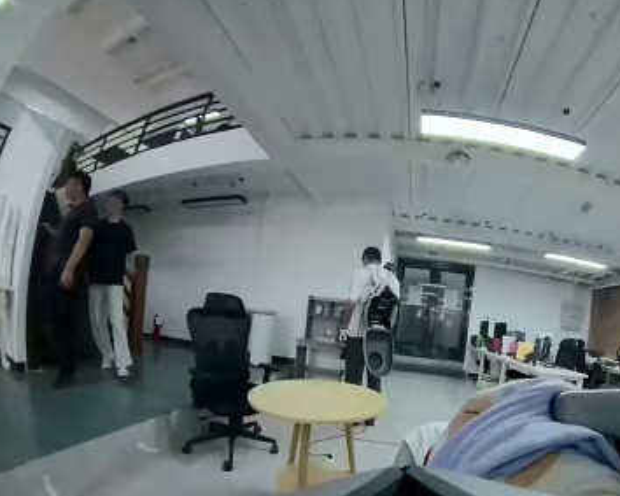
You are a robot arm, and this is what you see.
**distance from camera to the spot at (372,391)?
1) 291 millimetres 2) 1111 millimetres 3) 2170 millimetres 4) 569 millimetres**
2) 1111 millimetres

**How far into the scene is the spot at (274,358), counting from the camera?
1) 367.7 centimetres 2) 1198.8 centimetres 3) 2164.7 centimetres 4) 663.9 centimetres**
1) 367.7 centimetres

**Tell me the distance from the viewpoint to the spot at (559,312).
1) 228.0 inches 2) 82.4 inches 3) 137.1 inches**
3) 137.1 inches

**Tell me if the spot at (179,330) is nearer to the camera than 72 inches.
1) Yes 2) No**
2) No

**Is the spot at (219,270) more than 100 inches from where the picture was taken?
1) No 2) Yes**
2) Yes

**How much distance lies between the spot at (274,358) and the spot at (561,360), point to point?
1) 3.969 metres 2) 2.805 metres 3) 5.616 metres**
1) 3.969 metres

